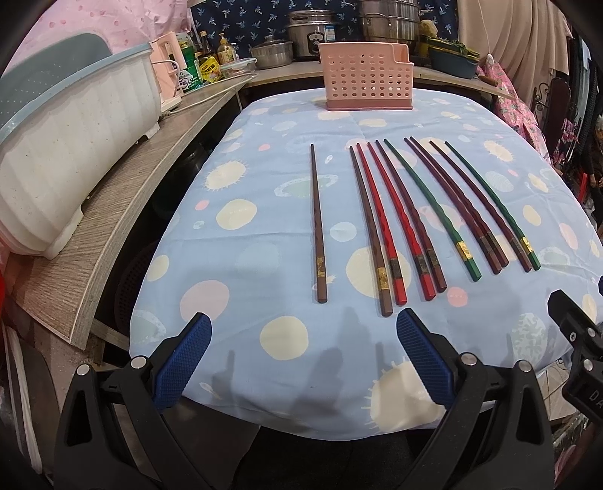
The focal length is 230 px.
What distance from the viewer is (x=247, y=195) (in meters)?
0.267

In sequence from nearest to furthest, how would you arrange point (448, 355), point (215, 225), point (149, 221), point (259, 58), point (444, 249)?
1. point (448, 355)
2. point (444, 249)
3. point (215, 225)
4. point (149, 221)
5. point (259, 58)

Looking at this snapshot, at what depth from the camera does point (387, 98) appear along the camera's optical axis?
1.231 ft

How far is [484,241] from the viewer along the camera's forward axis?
173mm

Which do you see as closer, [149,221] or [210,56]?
[149,221]

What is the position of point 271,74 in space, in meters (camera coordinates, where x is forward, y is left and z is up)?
(0.653, 0.111, 0.601)

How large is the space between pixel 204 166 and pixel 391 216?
294 mm

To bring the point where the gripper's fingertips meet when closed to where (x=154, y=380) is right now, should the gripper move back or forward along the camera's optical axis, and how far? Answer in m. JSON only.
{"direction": "back", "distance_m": 0.073}

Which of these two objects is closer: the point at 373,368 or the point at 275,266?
the point at 373,368

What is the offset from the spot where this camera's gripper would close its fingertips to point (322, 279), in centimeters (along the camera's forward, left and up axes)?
(4.9, -1.6, 0.7)

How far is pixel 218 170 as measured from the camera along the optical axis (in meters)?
0.317

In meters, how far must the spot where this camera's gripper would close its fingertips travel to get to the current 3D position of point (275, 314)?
0.049

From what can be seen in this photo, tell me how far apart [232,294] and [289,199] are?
12.0 centimetres

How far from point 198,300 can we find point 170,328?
0.038 metres

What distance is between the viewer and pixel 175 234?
246 millimetres

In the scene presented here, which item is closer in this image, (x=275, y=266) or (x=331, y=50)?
(x=275, y=266)

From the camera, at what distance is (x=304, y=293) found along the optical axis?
17.9 centimetres

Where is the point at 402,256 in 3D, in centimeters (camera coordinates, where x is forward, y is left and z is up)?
(18.6, -8.6, -1.0)

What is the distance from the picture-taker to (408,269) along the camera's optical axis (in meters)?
0.177

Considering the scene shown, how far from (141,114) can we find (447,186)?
46.9 cm

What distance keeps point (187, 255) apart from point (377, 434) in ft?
0.773

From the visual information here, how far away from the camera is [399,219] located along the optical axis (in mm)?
211

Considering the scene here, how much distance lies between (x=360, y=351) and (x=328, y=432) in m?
0.064

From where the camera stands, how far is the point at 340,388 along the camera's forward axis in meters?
0.130

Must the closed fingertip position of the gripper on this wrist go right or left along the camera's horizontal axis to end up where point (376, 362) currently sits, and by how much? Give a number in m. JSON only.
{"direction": "right", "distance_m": 0.050}

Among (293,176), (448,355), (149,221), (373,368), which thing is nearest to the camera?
(448,355)

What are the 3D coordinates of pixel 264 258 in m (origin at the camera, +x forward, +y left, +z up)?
(0.206, 0.034, -0.013)
